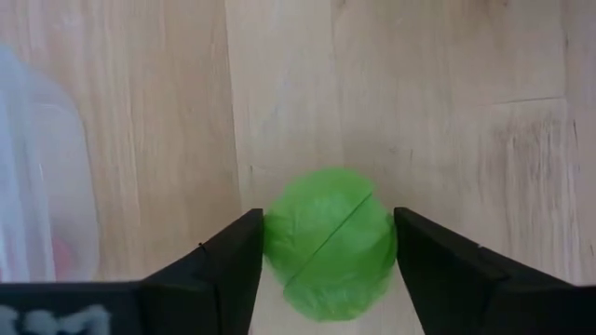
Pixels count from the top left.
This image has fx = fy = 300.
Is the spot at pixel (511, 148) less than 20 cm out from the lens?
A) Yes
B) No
A
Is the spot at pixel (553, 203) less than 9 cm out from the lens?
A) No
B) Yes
A
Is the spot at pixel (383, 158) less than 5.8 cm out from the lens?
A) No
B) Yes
A
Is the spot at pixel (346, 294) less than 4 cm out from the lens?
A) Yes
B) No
B
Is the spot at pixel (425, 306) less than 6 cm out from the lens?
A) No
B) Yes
A
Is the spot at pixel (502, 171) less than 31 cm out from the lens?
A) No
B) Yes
B
